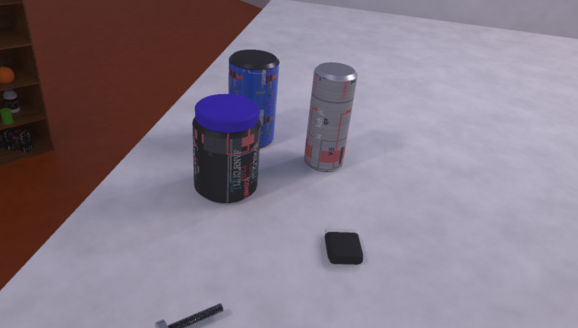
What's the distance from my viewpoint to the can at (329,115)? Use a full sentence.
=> In camera coordinates, the can at (329,115) has a depth of 0.591 m.
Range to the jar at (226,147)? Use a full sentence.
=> The range from the camera to the jar at (226,147) is 0.517 m.
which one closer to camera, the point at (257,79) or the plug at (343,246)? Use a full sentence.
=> Weighing the point at (257,79) against the plug at (343,246) for camera distance, the nearer is the plug at (343,246).
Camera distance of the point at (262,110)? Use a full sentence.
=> Relative to the camera, the point at (262,110) sits at a depth of 0.640 m.
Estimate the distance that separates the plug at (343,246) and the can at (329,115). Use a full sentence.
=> The distance from the plug at (343,246) to the can at (329,115) is 0.171 m.
